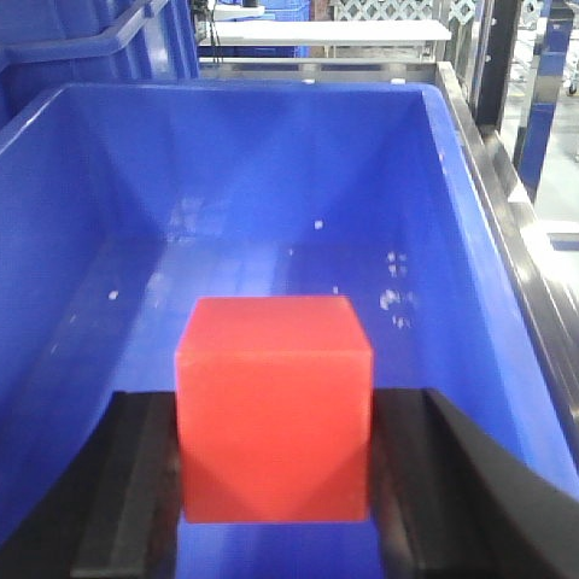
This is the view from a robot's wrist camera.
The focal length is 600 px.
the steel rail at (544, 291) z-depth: 52.3 cm
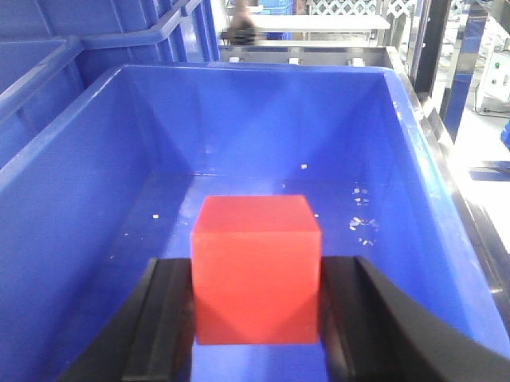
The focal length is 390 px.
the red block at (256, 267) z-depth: 10.5 cm
